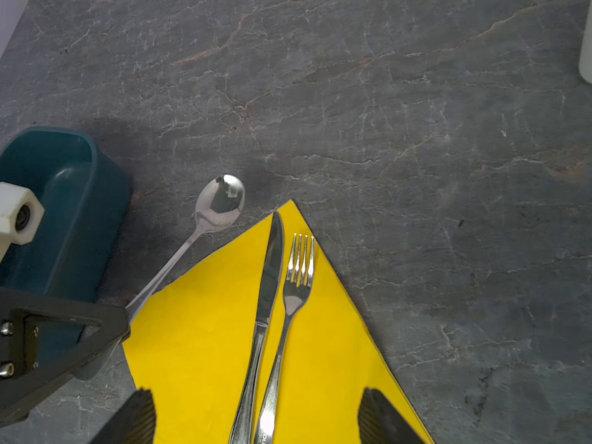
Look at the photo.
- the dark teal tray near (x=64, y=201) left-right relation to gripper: left
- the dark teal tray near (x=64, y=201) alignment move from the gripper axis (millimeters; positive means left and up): 231, -78
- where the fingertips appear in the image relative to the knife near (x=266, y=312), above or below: below
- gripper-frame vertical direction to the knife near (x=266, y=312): down
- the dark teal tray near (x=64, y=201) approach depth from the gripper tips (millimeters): 315
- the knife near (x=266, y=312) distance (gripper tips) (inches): 7.1
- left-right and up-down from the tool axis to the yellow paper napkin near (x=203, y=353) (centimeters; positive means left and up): 4.2, -13.6
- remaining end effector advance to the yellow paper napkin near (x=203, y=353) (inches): 5.6
